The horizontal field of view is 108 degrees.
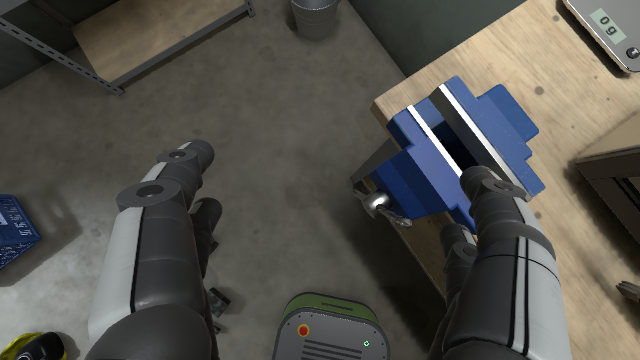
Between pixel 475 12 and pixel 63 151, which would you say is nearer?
pixel 475 12

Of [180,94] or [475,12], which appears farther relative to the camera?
[180,94]

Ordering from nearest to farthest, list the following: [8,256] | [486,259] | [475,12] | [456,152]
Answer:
1. [486,259]
2. [456,152]
3. [475,12]
4. [8,256]

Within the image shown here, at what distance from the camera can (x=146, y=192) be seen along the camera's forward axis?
7.4cm

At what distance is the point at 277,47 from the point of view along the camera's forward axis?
1353mm

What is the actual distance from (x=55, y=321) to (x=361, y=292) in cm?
153.7

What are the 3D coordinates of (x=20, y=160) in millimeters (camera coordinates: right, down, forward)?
(-1620, -105, 1271)

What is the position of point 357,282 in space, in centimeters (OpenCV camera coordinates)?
(19.1, 52.2, 119.8)

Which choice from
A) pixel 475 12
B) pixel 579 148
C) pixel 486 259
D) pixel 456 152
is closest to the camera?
pixel 486 259

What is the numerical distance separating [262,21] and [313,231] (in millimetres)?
1241

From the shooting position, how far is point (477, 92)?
1.218 feet

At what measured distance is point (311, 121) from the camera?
130.0cm

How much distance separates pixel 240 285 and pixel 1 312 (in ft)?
3.93

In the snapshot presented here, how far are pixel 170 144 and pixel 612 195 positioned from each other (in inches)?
61.54

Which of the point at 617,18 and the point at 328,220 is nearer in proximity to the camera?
the point at 617,18

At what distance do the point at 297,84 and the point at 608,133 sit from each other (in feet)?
3.98

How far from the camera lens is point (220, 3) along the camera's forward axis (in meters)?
1.27

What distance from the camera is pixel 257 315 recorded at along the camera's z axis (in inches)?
46.37

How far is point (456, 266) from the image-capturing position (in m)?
0.11

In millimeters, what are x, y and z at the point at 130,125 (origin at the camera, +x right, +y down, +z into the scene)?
(-1045, -300, 1295)

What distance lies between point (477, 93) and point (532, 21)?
16.0 centimetres

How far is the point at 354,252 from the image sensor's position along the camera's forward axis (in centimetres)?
121.6

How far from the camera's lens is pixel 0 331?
116.7 centimetres
